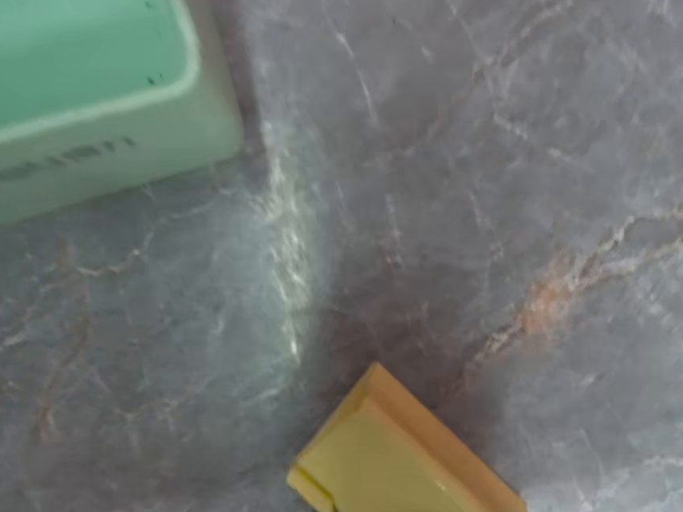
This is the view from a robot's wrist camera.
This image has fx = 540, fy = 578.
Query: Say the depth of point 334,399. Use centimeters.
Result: 13.1 cm
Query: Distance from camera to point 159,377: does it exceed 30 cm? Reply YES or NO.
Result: NO
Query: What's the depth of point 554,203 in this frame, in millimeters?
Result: 133 mm
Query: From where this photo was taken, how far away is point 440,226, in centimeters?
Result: 13.3 cm
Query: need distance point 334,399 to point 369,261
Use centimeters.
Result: 3.3 cm
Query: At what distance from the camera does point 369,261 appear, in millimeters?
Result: 133 mm
